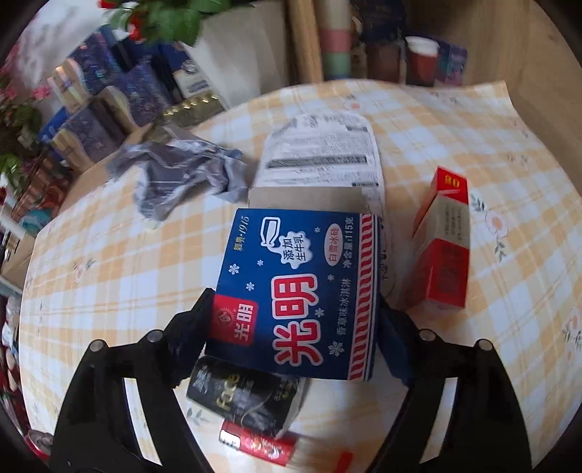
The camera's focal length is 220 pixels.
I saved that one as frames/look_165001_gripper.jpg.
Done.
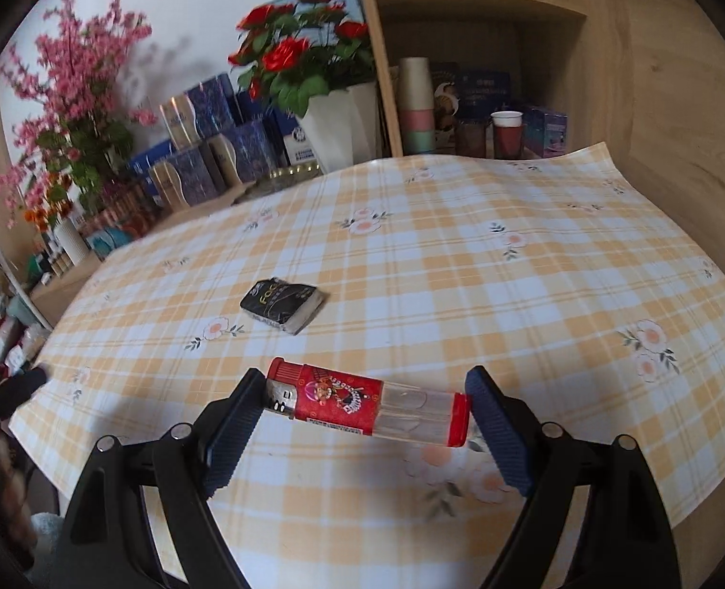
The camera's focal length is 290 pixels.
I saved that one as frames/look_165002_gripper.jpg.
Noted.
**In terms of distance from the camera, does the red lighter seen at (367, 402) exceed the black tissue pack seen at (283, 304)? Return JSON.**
{"answer": false}

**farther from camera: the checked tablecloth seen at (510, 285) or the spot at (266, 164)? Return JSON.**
{"answer": "spot at (266, 164)"}

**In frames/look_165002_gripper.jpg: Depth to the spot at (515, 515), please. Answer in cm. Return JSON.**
{"answer_cm": 10.9}

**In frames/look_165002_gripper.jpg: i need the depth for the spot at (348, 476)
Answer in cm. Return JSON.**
{"answer_cm": 15.0}

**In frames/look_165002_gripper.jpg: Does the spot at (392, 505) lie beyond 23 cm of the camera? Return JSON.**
{"answer": false}

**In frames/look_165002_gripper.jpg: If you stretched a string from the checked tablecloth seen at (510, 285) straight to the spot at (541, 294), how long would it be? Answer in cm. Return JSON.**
{"answer_cm": 3.0}

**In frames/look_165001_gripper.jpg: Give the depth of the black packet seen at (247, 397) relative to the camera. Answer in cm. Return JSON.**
{"answer_cm": 9.7}

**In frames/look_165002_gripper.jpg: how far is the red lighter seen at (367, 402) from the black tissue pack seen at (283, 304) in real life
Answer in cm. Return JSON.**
{"answer_cm": 15.7}

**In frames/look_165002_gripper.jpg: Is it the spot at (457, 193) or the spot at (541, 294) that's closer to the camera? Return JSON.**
{"answer": "spot at (541, 294)"}

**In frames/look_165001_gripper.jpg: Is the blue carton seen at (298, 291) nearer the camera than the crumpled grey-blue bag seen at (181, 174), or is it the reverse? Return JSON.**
{"answer": "blue carton"}

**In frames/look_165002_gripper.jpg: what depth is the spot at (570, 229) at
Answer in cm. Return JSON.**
{"answer_cm": 28.2}

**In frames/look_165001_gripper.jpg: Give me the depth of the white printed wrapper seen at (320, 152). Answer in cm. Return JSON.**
{"answer_cm": 17.3}

